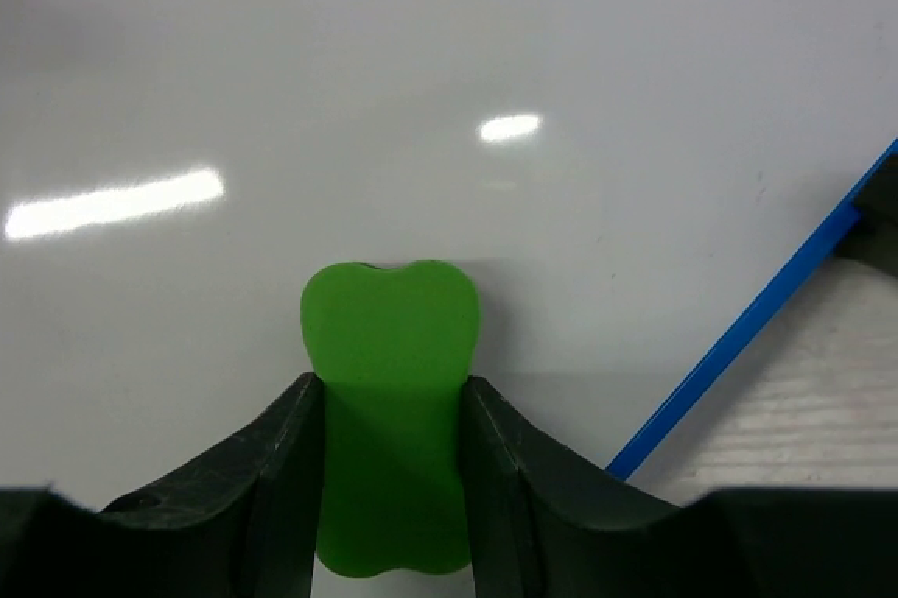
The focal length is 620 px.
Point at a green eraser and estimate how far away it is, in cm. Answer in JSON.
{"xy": [391, 337], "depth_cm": 13.5}
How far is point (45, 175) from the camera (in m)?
0.164
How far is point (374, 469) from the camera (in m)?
0.137
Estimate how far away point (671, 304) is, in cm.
14.5
